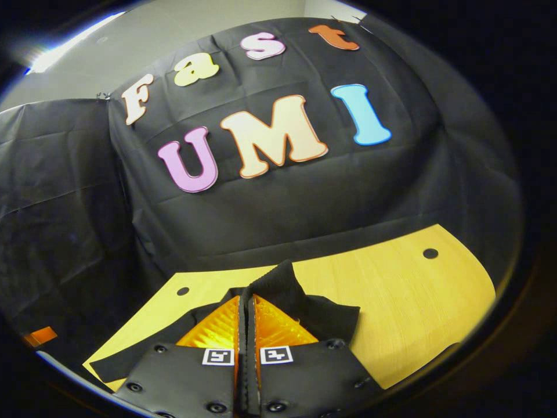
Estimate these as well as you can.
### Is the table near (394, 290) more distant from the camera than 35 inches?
no

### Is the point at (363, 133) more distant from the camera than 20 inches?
yes

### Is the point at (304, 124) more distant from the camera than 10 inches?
yes

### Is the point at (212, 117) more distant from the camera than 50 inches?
no

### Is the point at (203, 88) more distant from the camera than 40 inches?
no

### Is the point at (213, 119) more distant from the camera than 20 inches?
yes

